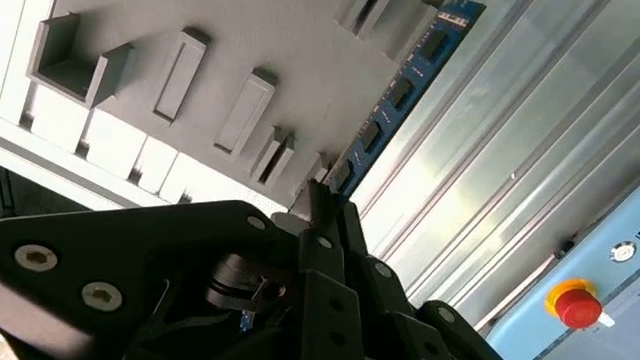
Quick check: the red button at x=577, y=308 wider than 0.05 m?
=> No.
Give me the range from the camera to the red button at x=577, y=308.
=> Roughly 0.325 m.
